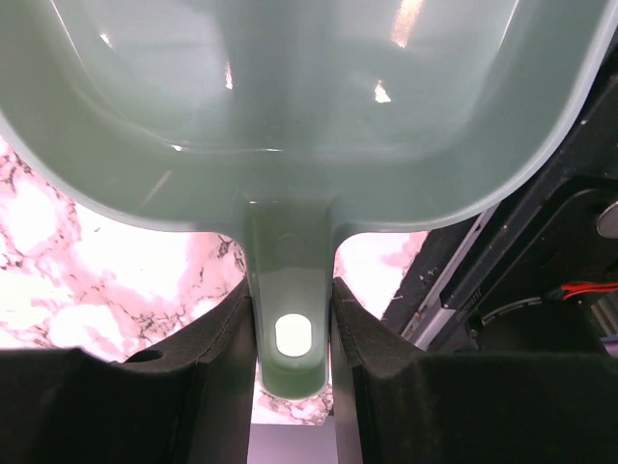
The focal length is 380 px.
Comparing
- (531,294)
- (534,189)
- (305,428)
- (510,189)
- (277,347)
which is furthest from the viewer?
(305,428)

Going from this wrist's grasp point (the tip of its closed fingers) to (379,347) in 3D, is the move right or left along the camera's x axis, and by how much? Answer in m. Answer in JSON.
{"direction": "right", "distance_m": 0.021}

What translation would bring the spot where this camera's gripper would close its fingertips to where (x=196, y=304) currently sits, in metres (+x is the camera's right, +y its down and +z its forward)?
(-0.064, 0.023, 0.083)

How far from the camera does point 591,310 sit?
0.229 metres

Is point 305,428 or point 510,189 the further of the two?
point 305,428

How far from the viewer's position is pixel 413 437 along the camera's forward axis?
36 millimetres

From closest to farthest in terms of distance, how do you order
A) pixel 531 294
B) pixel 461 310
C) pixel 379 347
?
pixel 379 347, pixel 531 294, pixel 461 310

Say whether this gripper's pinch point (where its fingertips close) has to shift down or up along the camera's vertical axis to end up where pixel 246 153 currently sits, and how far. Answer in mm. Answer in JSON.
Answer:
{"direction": "up", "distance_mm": 48}

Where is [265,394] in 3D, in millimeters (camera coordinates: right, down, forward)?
(-43, 144, 344)

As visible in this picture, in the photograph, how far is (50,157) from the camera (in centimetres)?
9.3

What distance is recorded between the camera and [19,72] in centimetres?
8.9

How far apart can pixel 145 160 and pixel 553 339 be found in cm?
21.0

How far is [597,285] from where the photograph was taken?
0.712 ft

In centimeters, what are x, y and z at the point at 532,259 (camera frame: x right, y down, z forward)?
(11.9, 1.2, 20.1)

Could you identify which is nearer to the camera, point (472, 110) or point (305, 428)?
point (472, 110)

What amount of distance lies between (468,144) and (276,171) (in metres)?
0.061

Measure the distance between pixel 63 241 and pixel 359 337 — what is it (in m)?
0.172

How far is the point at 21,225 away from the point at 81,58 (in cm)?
11.2

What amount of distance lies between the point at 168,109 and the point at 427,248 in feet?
0.507

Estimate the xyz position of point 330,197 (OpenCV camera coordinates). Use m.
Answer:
(0.006, -0.012, 0.113)

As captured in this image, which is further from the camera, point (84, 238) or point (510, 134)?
point (84, 238)

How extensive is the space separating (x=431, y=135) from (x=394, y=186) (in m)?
0.024

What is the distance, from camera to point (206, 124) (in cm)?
12.9

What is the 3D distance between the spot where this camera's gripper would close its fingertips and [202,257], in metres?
0.073

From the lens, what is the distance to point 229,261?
0.667ft

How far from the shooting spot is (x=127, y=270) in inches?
8.13

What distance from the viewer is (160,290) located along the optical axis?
222mm
